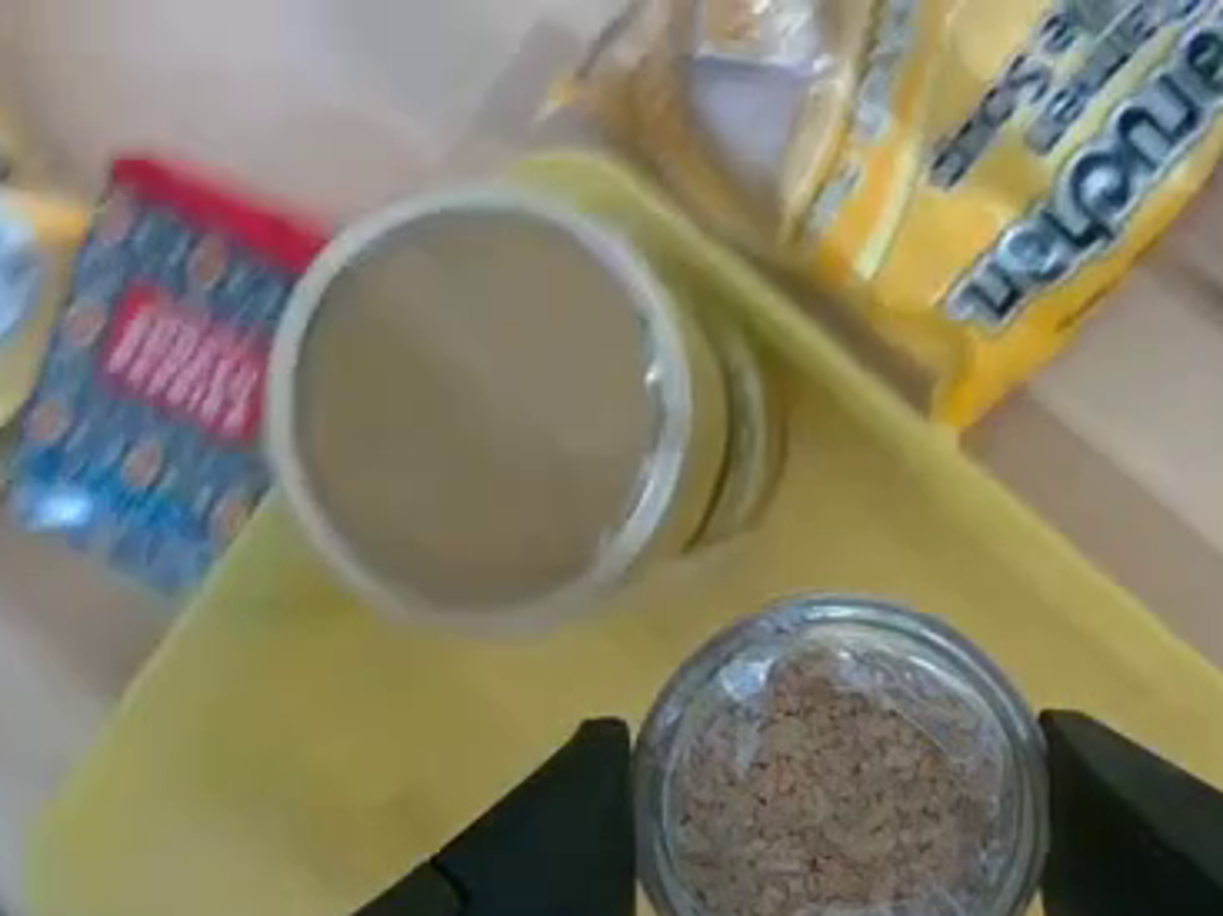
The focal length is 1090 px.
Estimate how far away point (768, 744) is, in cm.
9.3
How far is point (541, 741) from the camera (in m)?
0.26
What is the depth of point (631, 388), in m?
0.14
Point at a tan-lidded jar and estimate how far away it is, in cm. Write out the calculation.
Position in the image: (488, 398)
Edge pixels: (367, 221), (599, 598)
Size in pixels = sqrt((599 - 367)^2 + (598 - 221)^2) = 443 px
True size: about 5.6 cm
Depth = focal length * true size / size in pixels = 1090 * 5.6 / 443 = 13.8 cm
